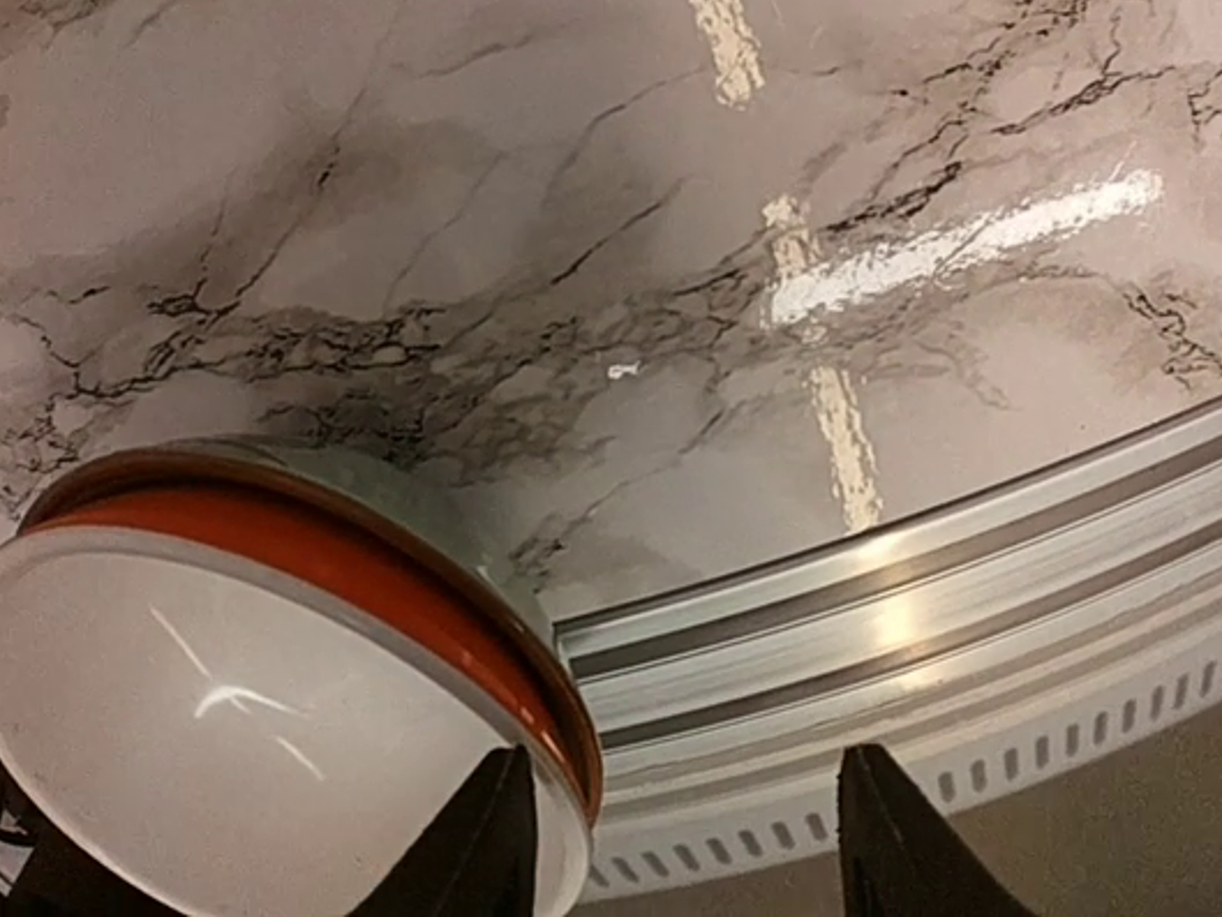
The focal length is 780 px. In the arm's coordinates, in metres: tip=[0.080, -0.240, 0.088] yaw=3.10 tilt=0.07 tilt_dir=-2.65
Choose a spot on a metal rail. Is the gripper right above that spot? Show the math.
Metal rail: pixel (1012, 571)
Where the gripper would land: (664, 480)
Offset right in the image ≈ 0.088 m
Offset up in the image ≈ -0.033 m
Image right, in the arm's axes = (cos(yaw), sin(yaw)) = (cos(3.10), sin(3.10)) = (-0.999, 0.042)
Image up, in the arm's axes = (-sin(yaw), cos(yaw)) = (-0.042, -0.999)
Move = offset right · image right + offset up · image up = 0.088 · (-0.999, 0.042) + (-0.033) · (-0.042, -0.999) = (-0.087, 0.037) m
Goal = tip + move = (0.080, -0.240) + (-0.087, 0.037) = (-0.007, -0.203) m
Length of the move = √((-0.087)² + 0.037²) = 0.095 m
Lined up (within 0.02 m)? 0.095 ≥ 0.02, so no
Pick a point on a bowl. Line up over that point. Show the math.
Bowl: pixel (204, 733)
Where the gripper would land: (664, 480)
Offset right in the image ≈ -0.107 m
Offset up in the image ≈ -0.042 m
Image right, in the arm's axes = (cos(yaw), sin(yaw)) = (cos(3.10), sin(3.10)) = (-0.999, 0.042)
Image up, in the arm's axes = (-sin(yaw), cos(yaw)) = (-0.042, -0.999)
Move = offset right · image right + offset up · image up = -0.107 · (-0.999, 0.042) + (-0.042) · (-0.042, -0.999) = (0.109, 0.037) m
Goal = tip + move = (0.080, -0.240) + (0.109, 0.037) = (0.189, -0.203) m
Length of the move = √(0.109² + 0.037²) = 0.115 m
Lined up to begin with (within 0.02 m)? 0.115 ≥ 0.02, so no
